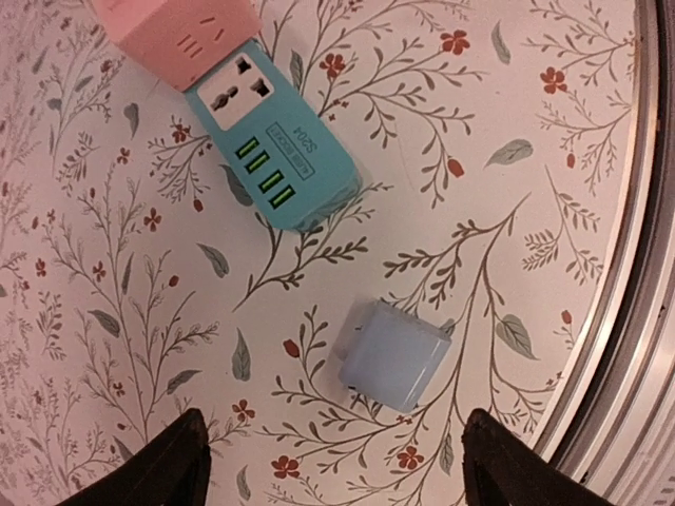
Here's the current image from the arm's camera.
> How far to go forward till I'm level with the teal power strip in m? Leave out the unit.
0.10
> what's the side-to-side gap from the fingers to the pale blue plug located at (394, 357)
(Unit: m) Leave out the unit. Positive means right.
0.03
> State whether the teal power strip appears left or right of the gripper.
left
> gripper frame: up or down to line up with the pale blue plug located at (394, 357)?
down
